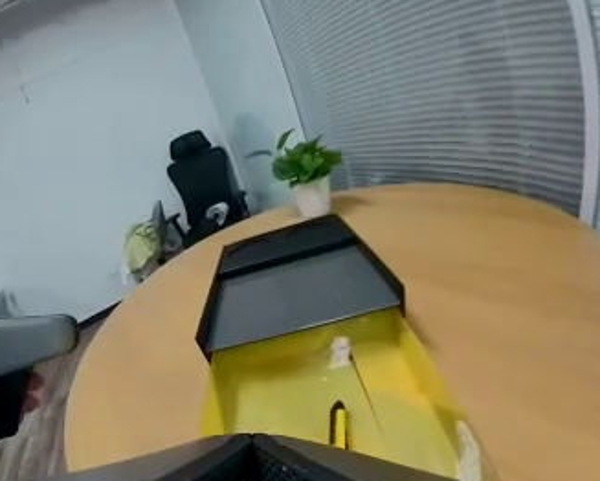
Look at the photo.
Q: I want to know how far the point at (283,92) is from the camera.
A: The camera is 130.8 centimetres from the point at (283,92).
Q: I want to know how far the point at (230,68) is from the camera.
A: The camera is 161.2 centimetres from the point at (230,68).
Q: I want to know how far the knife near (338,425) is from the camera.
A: The camera is 19.2 centimetres from the knife near (338,425).
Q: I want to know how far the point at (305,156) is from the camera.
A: The camera is 70.2 centimetres from the point at (305,156).
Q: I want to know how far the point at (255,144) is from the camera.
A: The camera is 180.2 centimetres from the point at (255,144).
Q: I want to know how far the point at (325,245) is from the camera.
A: The camera is 38.0 centimetres from the point at (325,245).
